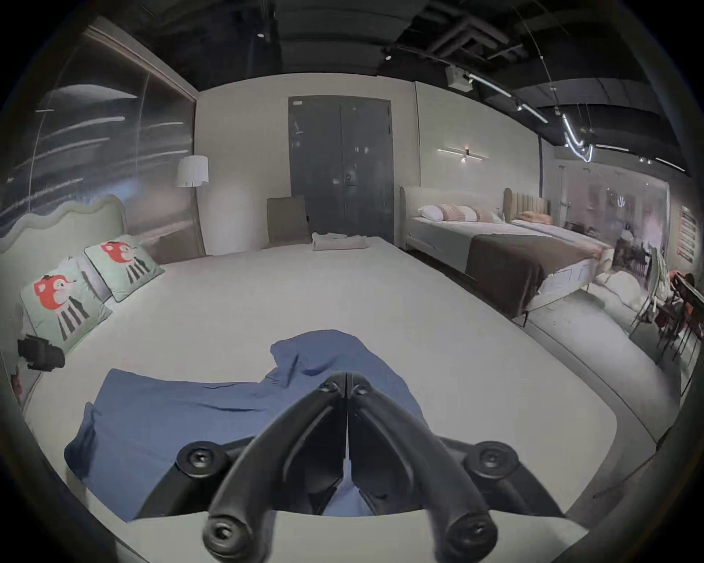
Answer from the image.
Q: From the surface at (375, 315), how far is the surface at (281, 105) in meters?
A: 3.03
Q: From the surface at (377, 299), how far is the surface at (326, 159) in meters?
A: 2.56
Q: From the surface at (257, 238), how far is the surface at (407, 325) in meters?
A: 2.69
